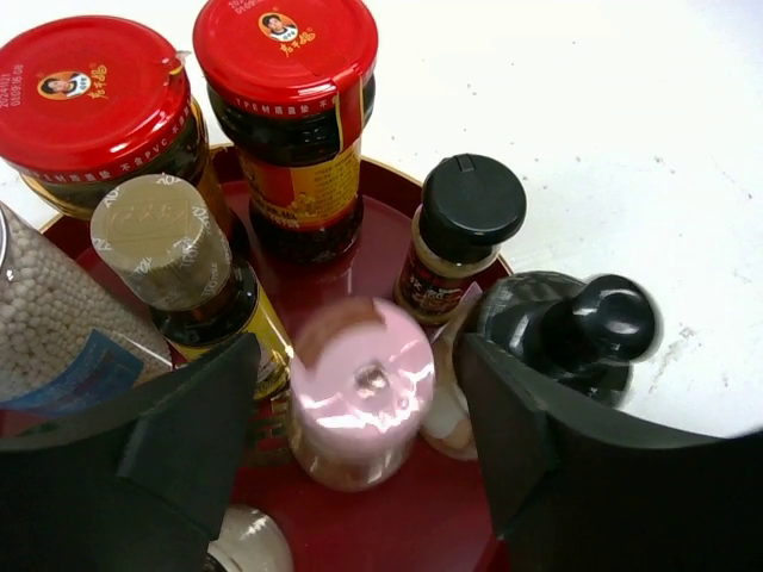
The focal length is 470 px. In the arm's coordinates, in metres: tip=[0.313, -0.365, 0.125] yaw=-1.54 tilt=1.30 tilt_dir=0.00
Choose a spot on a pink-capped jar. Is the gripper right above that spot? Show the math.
Pink-capped jar: pixel (364, 362)
Where the gripper would land: (358, 344)
Gap right in the image ≈ 0.002 m
Gap up in the image ≈ -0.006 m
Image right, in the arm's axes = (cos(yaw), sin(yaw)) = (cos(-1.54), sin(-1.54)) = (0.031, -1.000)
Image up, in the arm's axes = (-sin(yaw), cos(yaw)) = (1.000, 0.031)
Move = gap right · image right + gap up · image up = 0.002 · (0.031, -1.000) + (-0.006) · (1.000, 0.031) = (-0.006, -0.002) m
New position = tip + move = (0.313, -0.365) + (-0.006, -0.002) = (0.307, -0.367) m
Length of the move = √((-0.006)² + (-0.002)²) = 0.006 m
Lined up (within 0.02 m)? 0.006 < 0.02, so yes
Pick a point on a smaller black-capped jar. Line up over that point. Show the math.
Smaller black-capped jar: pixel (472, 209)
Where the gripper would land: (358, 344)
Gap right in the image ≈ 0.043 m
Gap up in the image ≈ 0.055 m
Image right, in the arm's axes = (cos(yaw), sin(yaw)) = (cos(-1.54), sin(-1.54)) = (0.031, -1.000)
Image up, in the arm's axes = (-sin(yaw), cos(yaw)) = (1.000, 0.031)
Move = gap right · image right + gap up · image up = 0.043 · (0.031, -1.000) + 0.055 · (1.000, 0.031) = (0.056, -0.041) m
New position = tip + move = (0.313, -0.365) + (0.056, -0.041) = (0.369, -0.406) m
Length of the move = √(0.056² + (-0.041)²) = 0.069 m
Lined up before the move (within 0.02 m)? 0.069 ≥ 0.02, so no
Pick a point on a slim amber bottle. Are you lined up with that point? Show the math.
Slim amber bottle: pixel (155, 231)
Where the gripper would land: (358, 344)
Gap right in the image ≈ -0.053 m
Gap up in the image ≈ 0.015 m
Image right, in the arm's axes = (cos(yaw), sin(yaw)) = (cos(-1.54), sin(-1.54)) = (0.031, -1.000)
Image up, in the arm's axes = (-sin(yaw), cos(yaw)) = (1.000, 0.031)
Move = gap right · image right + gap up · image up = -0.053 · (0.031, -1.000) + 0.015 · (1.000, 0.031) = (0.013, 0.053) m
New position = tip + move = (0.313, -0.365) + (0.013, 0.053) = (0.326, -0.312) m
Length of the move = √(0.013² + 0.053²) = 0.055 m
Lined up (within 0.02 m)? 0.055 ≥ 0.02, so no
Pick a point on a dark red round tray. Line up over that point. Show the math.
Dark red round tray: pixel (422, 521)
Where the gripper would land: (358, 344)
Gap right in the image ≈ 0.040 m
Gap up in the image ≈ -0.056 m
Image right, in the arm's axes = (cos(yaw), sin(yaw)) = (cos(-1.54), sin(-1.54)) = (0.031, -1.000)
Image up, in the arm's axes = (-sin(yaw), cos(yaw)) = (1.000, 0.031)
Move = gap right · image right + gap up · image up = 0.040 · (0.031, -1.000) + (-0.056) · (1.000, 0.031) = (-0.055, -0.042) m
New position = tip + move = (0.313, -0.365) + (-0.055, -0.042) = (0.258, -0.407) m
Length of the move = √((-0.055)² + (-0.042)²) = 0.069 m
Lined up before the move (within 0.02 m)? 0.069 ≥ 0.02, so no
